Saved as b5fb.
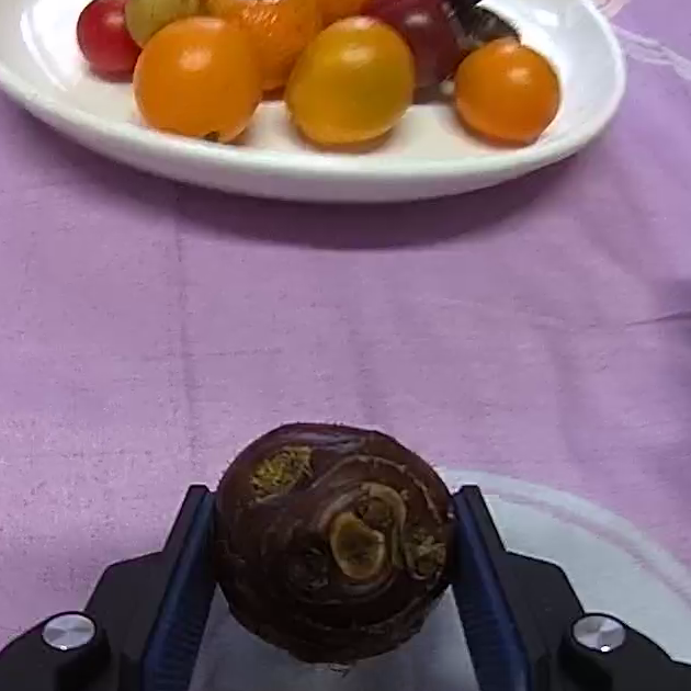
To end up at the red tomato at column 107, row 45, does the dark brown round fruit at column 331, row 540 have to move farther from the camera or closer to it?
Farther
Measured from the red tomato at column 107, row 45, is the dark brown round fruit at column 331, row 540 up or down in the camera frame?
Down
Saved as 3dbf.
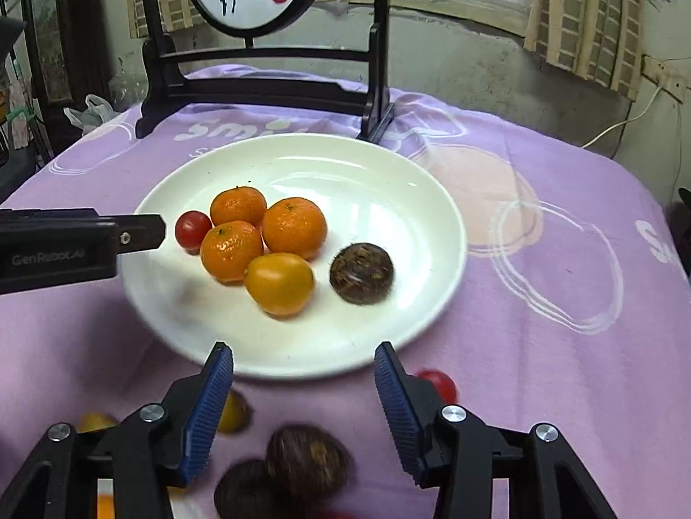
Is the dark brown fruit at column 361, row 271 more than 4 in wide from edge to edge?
No
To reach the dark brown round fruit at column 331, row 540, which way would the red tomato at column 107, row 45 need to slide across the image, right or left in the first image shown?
Right
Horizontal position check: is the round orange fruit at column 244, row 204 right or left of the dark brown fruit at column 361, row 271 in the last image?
Left
